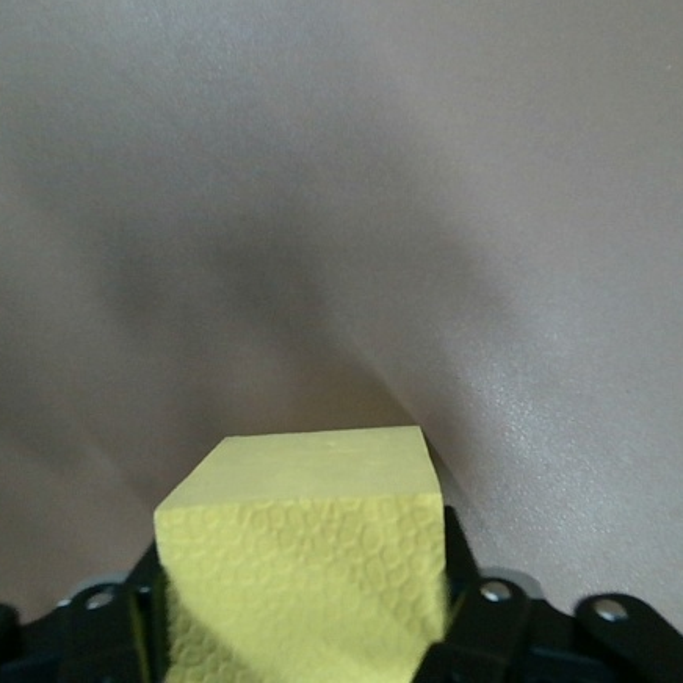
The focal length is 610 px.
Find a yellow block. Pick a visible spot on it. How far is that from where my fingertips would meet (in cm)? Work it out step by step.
Where the fingertips would meet: pixel (316, 530), depth ~ 16.4 cm
Yellow block: pixel (301, 541), depth ~ 12.2 cm
Forward = object depth - fingertip depth = 12.2 - 16.4 = -4.2 cm
Right of the fingertips ~ 0.0 cm
Down from the fingertips ~ -1.3 cm
Total distance = sqrt(forward**2 + right**2 + down**2) = sqrt((-4.2)**2 + 0.0**2 + (-1.3)**2) = 4.4 cm
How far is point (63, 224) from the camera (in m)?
0.189
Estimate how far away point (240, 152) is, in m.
0.186
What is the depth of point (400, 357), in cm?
18.4
